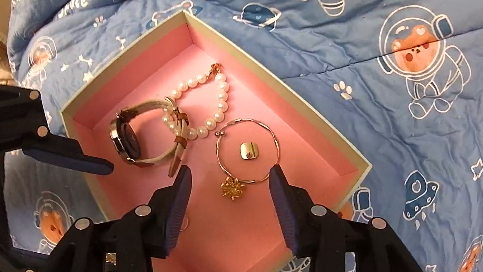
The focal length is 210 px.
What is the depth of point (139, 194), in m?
0.16
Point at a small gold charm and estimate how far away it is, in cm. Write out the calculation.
Position in the image: (232, 188)
Endpoints: (222, 183), (242, 193)
Apparent size = √((242 − 222)² + (193 − 183)²) = 22 px
Actual size ≈ 1.7 cm
Distance = focal length × actual size ÷ apparent size = 210 × 1.7 ÷ 22 = 16.2 cm
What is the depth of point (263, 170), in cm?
16.2
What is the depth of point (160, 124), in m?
0.18
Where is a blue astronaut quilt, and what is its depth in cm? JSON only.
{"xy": [370, 0], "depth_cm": 12.9}
